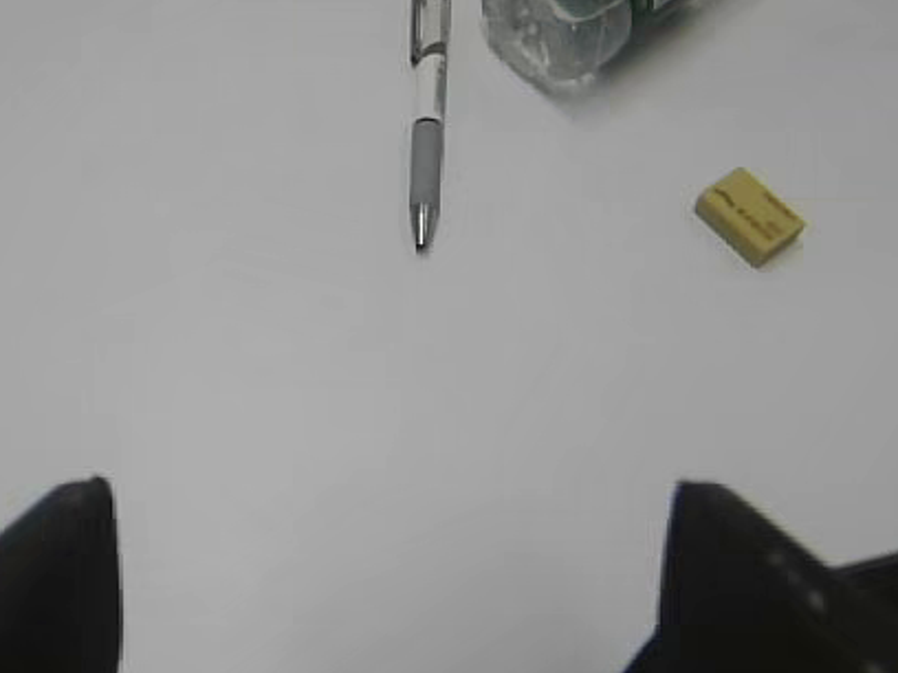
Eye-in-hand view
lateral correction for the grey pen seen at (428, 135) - Right
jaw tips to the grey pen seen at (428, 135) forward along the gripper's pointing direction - 30 centimeters
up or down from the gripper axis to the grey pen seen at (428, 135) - Down
